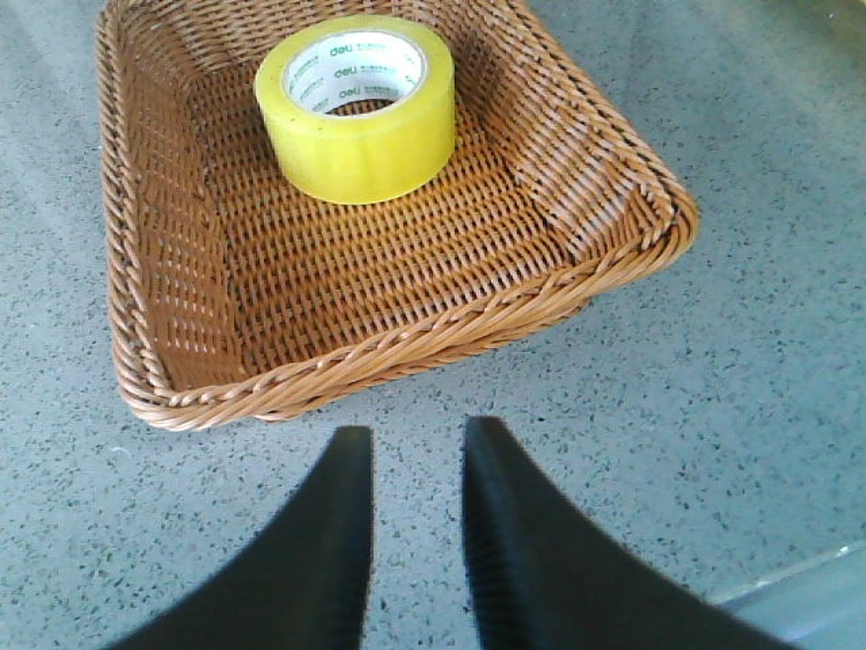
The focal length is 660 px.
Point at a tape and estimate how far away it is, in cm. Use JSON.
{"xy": [374, 156], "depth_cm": 34.6}
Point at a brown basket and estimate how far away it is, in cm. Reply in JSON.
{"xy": [265, 301], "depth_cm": 33.6}
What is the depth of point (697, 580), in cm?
25.3
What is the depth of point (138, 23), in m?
0.428
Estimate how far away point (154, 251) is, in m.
0.305
